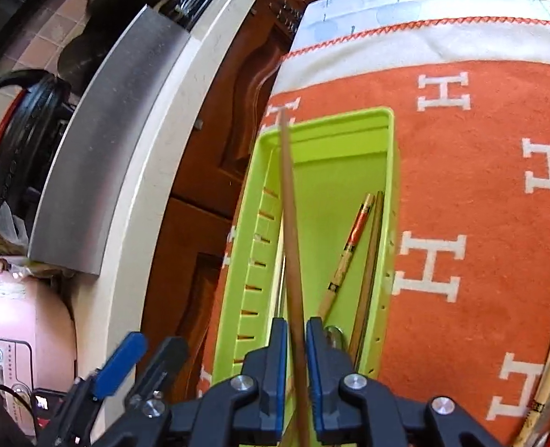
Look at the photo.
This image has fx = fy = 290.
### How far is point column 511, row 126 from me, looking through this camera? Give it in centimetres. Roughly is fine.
approx. 15 cm

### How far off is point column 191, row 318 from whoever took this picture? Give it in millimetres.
approx. 341 mm

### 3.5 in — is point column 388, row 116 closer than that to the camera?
no

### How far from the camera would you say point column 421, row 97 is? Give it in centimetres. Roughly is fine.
approx. 21 cm

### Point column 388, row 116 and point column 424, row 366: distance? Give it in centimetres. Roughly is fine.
approx. 17 cm

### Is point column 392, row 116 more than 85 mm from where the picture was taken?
yes

